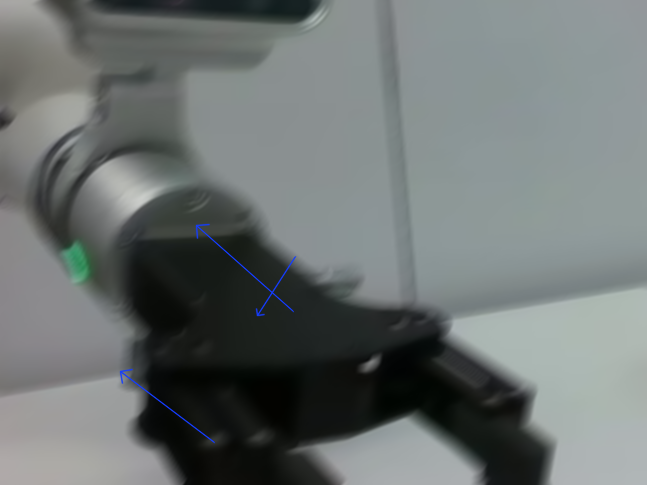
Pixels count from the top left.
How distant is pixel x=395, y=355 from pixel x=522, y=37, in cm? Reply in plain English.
Looks like 48.2 cm.
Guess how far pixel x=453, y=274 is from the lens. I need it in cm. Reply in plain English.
Around 84.7 cm.
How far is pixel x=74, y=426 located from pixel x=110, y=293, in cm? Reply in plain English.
It comes to 29.0 cm.
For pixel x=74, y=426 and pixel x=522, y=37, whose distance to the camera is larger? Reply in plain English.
Pixel x=522, y=37 is deeper.
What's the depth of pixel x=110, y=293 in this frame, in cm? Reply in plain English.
Depth: 43.0 cm.
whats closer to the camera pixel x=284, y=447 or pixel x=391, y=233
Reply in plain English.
Looks like pixel x=284, y=447.
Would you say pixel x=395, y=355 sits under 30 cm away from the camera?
No
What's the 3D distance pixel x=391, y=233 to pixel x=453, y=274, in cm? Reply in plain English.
Approximately 5.6 cm.
